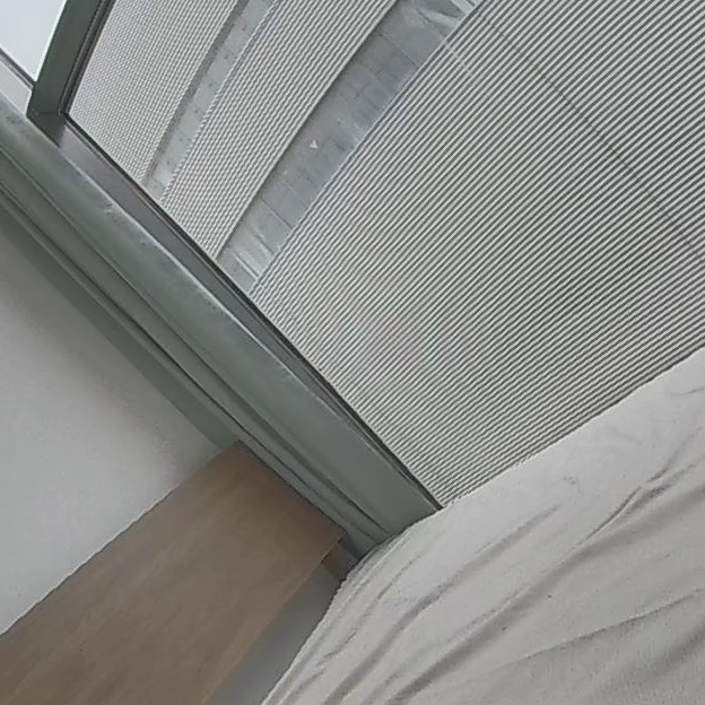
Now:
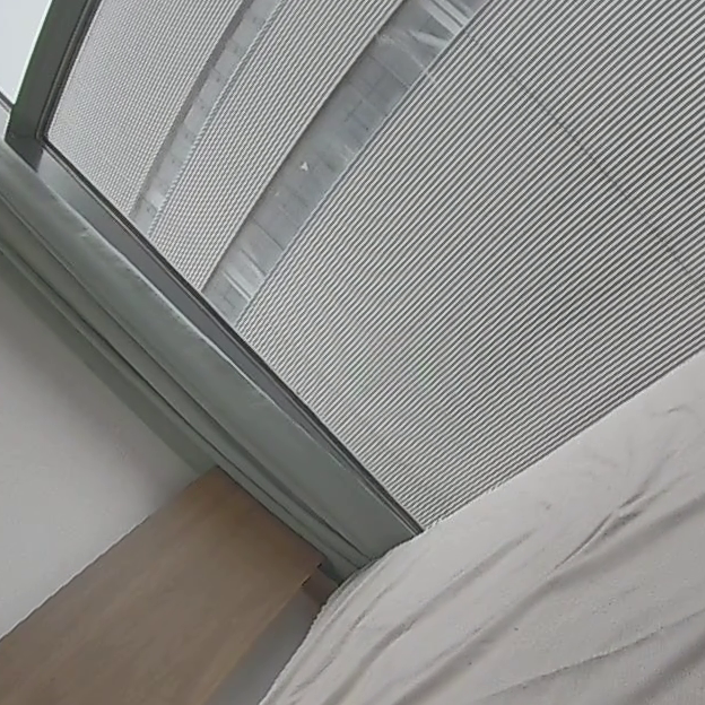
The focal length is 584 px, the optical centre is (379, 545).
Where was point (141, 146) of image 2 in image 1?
[154, 123]
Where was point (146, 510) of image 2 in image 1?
[169, 484]
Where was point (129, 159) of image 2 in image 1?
[143, 136]
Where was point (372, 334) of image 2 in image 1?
[396, 312]
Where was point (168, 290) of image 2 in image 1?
[192, 266]
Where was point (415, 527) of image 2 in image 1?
[434, 502]
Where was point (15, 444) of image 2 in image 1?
[39, 418]
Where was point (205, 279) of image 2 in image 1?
[215, 257]
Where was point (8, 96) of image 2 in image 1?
[29, 73]
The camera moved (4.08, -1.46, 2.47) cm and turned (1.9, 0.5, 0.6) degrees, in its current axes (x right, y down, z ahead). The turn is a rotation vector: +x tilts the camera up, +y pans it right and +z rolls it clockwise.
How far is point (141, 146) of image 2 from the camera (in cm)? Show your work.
In image 1: (154, 123)
Lens distortion: too large to triangulate
Estimated depth ≈ 125.4 cm
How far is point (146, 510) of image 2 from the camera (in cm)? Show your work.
In image 1: (169, 484)
Lens distortion: too large to triangulate
Estimated depth ≈ 144.5 cm
